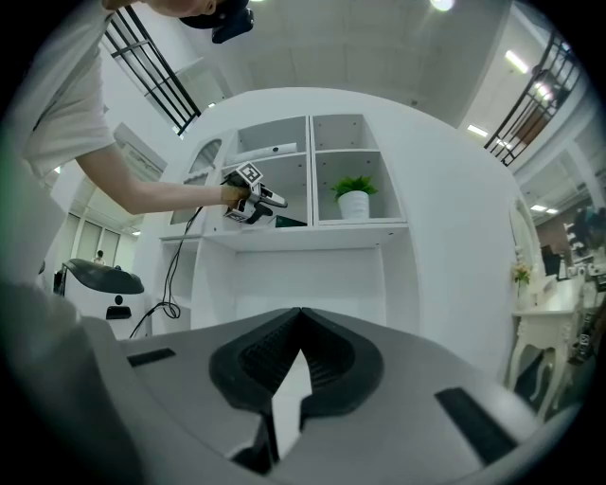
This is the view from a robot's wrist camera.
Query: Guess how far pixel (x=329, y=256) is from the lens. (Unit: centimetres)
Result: I'd say 60.1 centimetres.
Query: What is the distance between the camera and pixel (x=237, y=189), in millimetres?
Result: Somewhere near 352 millimetres.
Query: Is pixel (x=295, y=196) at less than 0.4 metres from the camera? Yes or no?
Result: No.
